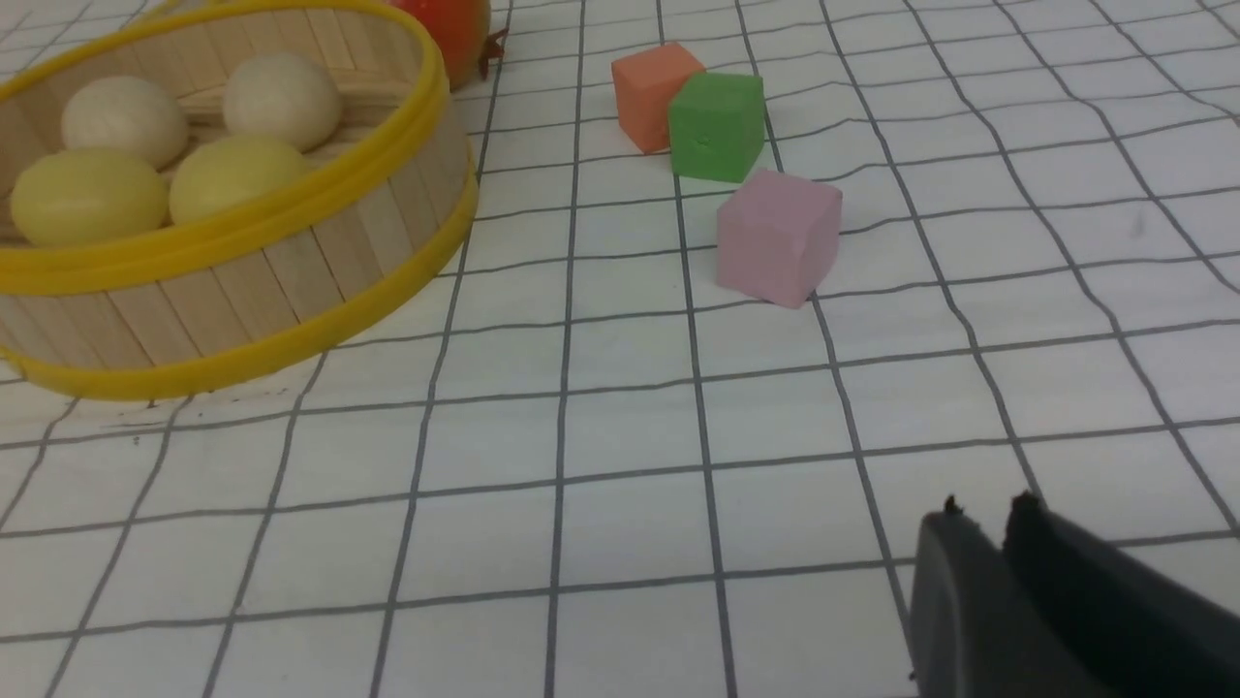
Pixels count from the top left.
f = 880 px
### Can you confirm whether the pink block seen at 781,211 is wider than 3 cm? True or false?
True.

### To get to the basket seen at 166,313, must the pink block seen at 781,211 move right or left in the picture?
Left.

